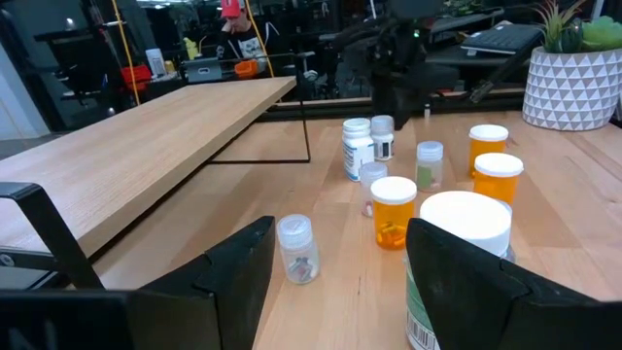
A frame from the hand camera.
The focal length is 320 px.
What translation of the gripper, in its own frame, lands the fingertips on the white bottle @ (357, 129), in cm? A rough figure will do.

5cm to the right; 3cm down; 35cm forward

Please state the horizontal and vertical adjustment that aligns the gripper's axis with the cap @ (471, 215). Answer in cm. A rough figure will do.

8cm to the right; 3cm down

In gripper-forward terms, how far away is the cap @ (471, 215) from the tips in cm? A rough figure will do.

Around 7cm

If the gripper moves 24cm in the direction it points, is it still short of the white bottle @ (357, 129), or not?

Yes

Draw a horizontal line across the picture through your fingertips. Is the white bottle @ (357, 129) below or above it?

Above

